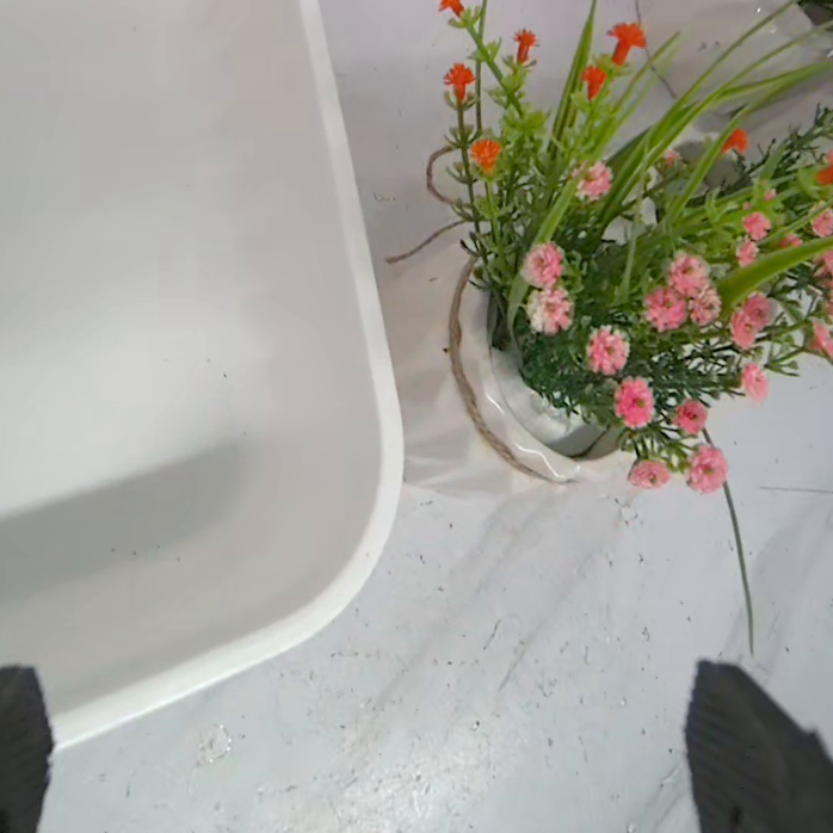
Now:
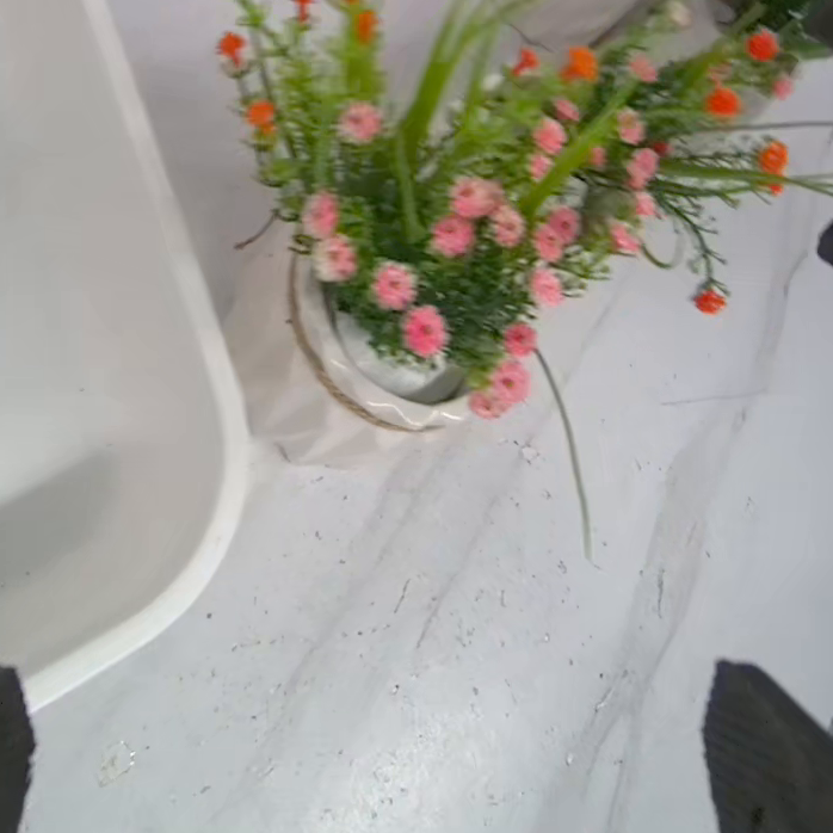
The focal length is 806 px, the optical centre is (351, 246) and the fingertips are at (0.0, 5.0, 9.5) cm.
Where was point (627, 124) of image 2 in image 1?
[821, 219]
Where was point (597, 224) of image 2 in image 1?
[787, 317]
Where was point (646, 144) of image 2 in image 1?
out of view
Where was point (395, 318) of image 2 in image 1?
[603, 382]
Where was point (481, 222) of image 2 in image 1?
[688, 299]
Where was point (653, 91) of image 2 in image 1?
out of view
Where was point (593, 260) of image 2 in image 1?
[784, 354]
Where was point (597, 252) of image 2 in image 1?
[787, 346]
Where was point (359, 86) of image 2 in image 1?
[593, 144]
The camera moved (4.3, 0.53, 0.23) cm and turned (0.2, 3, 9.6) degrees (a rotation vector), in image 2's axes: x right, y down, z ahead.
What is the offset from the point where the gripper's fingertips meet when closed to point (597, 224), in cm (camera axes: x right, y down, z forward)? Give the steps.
Match in image 1: (787, 317)
Lens distortion: small
Without the rotation = (787, 317) rotated by (-0.2, -3, -9.6) degrees = (740, 250)
Disparity in x = 740 − 597 = 143 px
Pixels from centre = 740 − 351 = 389 px
Depth = (focal length × move right − pixels from centre × move ahead) ÷ disparity = (806 × 4.3 − 389 × 0.23) ÷ 143 = (3465.8 − 89.47) ÷ 143 = 3376.33 ÷ 143 = 23.6 cm
Right of the camera = (x − centre x) × depth ÷ focal length = (597 − 351) × 23.6 ÷ 806 = 7.2 cm
Down from the camera = (y − centre y) × depth ÷ focal length = (224 − 246) × 23.6 ÷ 806 = -0.6 cm
From the fingertips = (right, down, depth) − fingertips = (7.2, -0.6, 23.6) − (0.0, 5.0, 9.5) = (7.2, -5.6, 14.1) cm
Would closing now pinch that exact spot? no
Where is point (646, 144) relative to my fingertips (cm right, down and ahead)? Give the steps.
Match in image 1: out of view, so can't triangulate
Estimated depth ≈ 26.0 cm
Right of the camera ≈ 9.5 cm
Down from the camera ≈ -3.1 cm
From the fingertips = (right, down, depth) − fingertips = (9.5, -3.1, 26.0) − (0.0, 5.0, 9.5) = (9.5, -8.1, 16.5) cm
Would closing now pinch that exact spot? no
